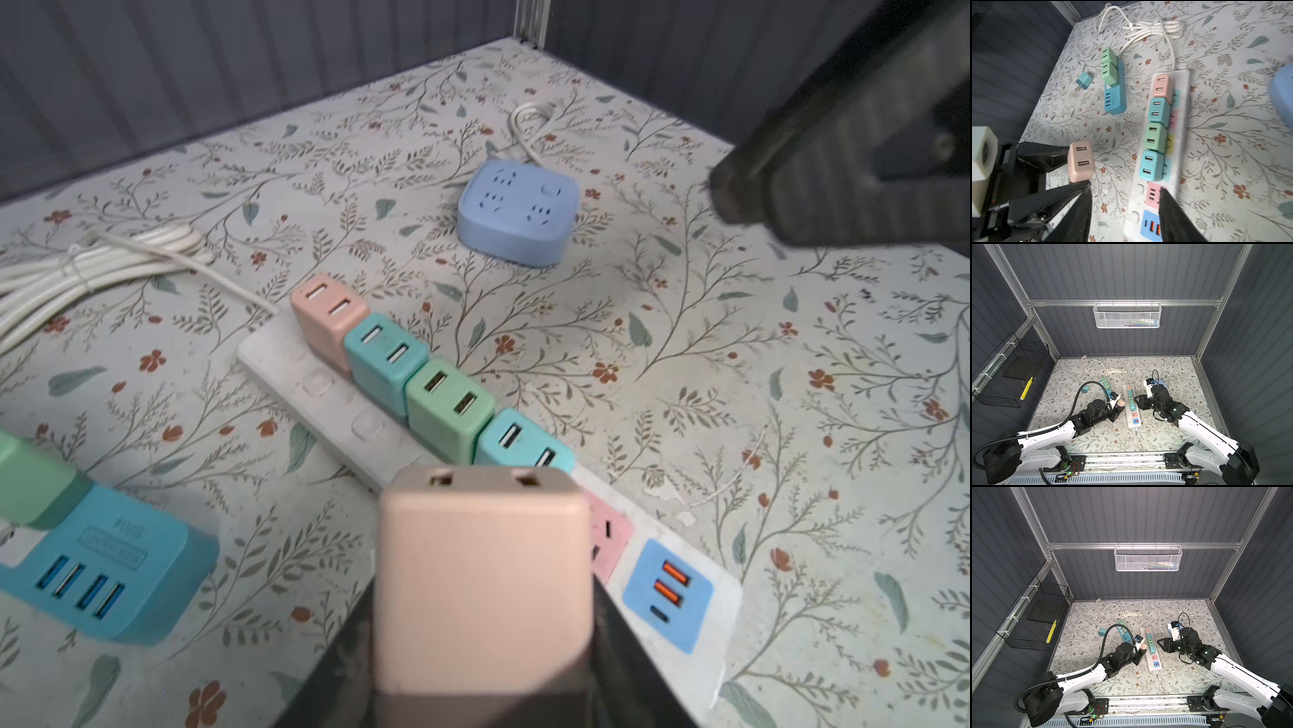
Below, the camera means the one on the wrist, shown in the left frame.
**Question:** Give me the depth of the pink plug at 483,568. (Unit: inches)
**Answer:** about 2.8 in

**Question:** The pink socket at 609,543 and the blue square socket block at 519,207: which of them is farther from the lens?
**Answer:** the blue square socket block

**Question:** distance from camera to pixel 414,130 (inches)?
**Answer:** about 18.3 in

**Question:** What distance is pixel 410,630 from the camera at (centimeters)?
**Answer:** about 7.1 cm

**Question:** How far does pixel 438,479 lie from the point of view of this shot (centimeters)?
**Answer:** about 8.5 cm

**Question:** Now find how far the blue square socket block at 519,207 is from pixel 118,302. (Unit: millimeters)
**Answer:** about 317 mm

